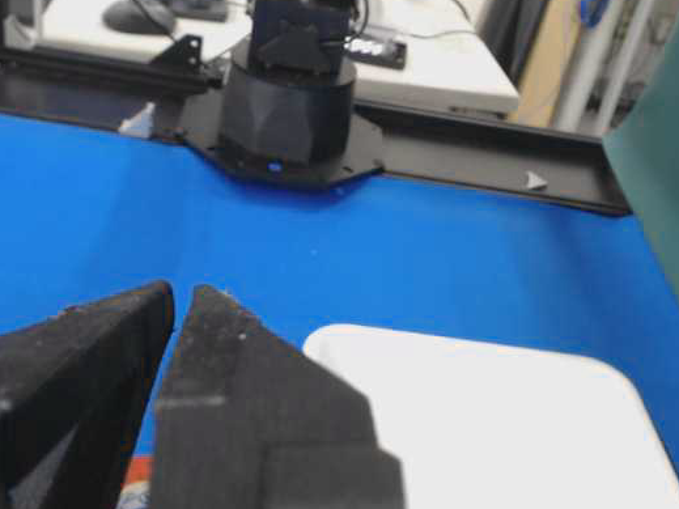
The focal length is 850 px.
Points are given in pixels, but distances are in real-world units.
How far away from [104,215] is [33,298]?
12.1cm

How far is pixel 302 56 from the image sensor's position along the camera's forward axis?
74.0 cm

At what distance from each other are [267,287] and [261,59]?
22.1cm

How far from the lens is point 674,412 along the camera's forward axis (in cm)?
60.1

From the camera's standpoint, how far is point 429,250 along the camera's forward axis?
72.6cm

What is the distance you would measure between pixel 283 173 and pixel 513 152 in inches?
11.78

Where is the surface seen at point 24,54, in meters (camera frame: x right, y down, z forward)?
(-0.338, -0.215, 0.907)

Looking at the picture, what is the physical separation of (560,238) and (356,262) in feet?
0.697

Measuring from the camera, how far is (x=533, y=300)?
2.261 ft

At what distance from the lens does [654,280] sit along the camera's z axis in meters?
0.746

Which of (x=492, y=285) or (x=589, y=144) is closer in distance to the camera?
(x=492, y=285)

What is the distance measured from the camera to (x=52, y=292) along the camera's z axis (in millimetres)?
589

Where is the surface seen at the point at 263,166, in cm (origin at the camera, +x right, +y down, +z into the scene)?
(-6.8, -7.9, 76.1)

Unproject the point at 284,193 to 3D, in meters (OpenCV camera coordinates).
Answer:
(-0.049, -0.055, 0.765)

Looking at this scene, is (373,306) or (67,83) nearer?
(373,306)

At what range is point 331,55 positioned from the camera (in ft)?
2.443

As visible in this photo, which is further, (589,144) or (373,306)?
(589,144)

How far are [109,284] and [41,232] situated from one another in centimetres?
8.6

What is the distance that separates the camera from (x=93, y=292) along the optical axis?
0.596m

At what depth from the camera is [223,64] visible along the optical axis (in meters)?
0.971

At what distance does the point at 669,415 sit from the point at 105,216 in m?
0.450
